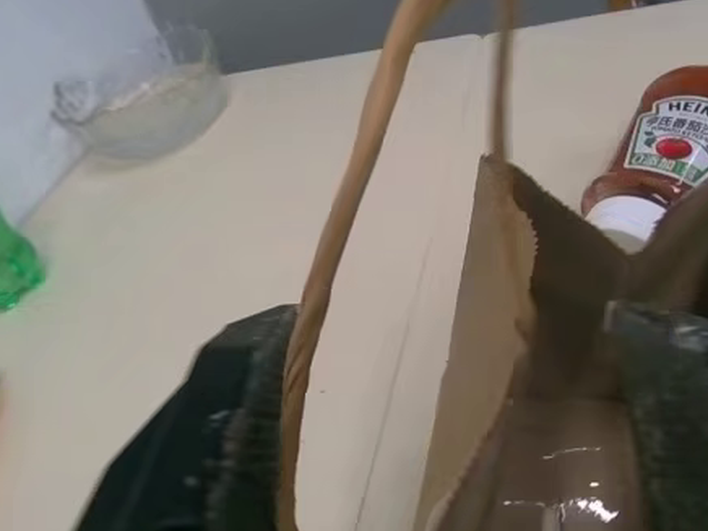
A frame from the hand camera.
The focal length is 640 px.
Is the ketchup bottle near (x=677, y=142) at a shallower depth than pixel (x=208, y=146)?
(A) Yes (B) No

A

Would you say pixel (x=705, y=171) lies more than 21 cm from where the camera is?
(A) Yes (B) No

A

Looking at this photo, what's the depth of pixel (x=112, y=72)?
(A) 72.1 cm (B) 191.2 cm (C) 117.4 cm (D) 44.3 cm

A

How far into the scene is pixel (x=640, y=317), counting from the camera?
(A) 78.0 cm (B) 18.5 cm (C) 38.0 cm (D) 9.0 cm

D

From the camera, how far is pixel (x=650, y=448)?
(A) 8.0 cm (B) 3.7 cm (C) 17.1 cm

A

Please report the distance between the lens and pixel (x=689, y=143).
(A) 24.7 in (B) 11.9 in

B

